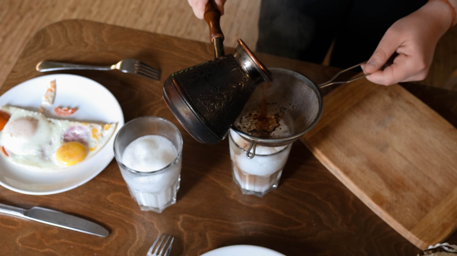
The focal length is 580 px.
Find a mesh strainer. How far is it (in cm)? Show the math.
Pixel: (281, 110)
Edge pixels: (241, 136), (359, 64)
Size in the image = √((359 − 241)² + (136 − 64)²) = 138 px
Actual size ≈ 17.3 cm
Distance = focal length × actual size / size in the image = 580 × 17.3 / 138 = 72.7 cm
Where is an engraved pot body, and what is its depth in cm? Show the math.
Pixel: (214, 93)
Edge pixels: (178, 120), (256, 59)
Size in the image = √((256 − 178)² + (120 − 59)²) = 99 px
Actual size ≈ 10.3 cm
Distance = focal length × actual size / size in the image = 580 × 10.3 / 99 = 60.3 cm
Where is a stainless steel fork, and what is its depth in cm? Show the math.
Pixel: (118, 66)
Edge pixels: (37, 65), (159, 70)
Size in the image = √((159 − 37)² + (70 − 65)²) = 122 px
Actual size ≈ 17.8 cm
Distance = focal length × actual size / size in the image = 580 × 17.8 / 122 = 84.6 cm
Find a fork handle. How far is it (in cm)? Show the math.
Pixel: (67, 67)
Edge pixels: (36, 66), (110, 68)
Size in the image = √((110 − 36)² + (68 − 66)²) = 74 px
Actual size ≈ 10.8 cm
Distance = focal length × actual size / size in the image = 580 × 10.8 / 74 = 84.6 cm
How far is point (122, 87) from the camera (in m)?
0.830
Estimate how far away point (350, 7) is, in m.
0.953
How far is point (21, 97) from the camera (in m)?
0.807
